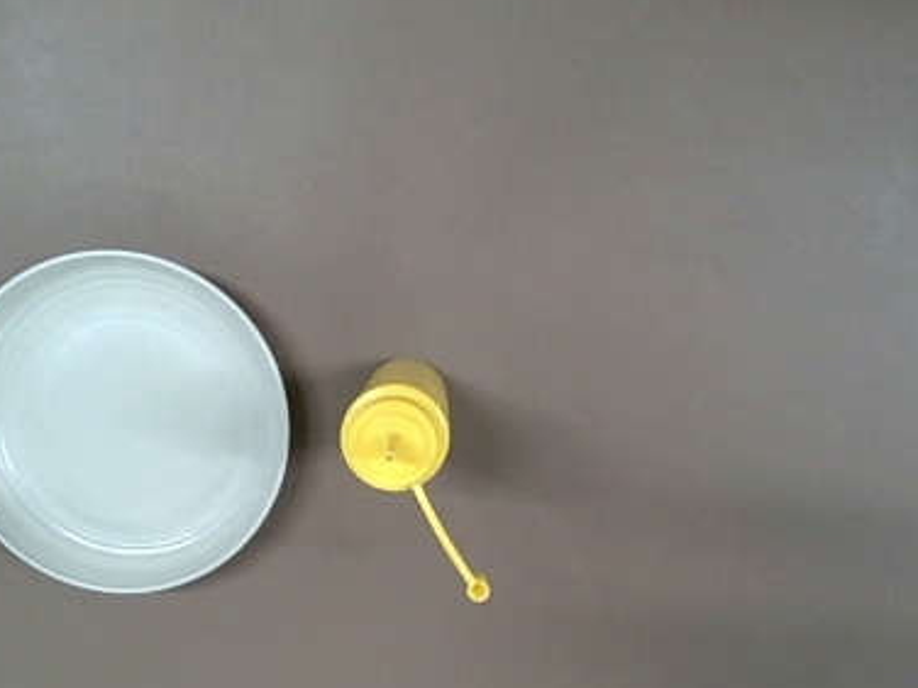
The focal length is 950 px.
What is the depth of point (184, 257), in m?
0.54
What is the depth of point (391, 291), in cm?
54.1
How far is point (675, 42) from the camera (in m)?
0.52
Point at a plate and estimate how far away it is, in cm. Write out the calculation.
Location: (113, 398)
Edge pixels: (117, 252), (117, 591)
Apparent size = 591 - 252 = 339 px
Real size ≈ 19.6 cm
Distance = focal length × real size / apparent size = 950 × 19.6 / 339 = 54.9 cm
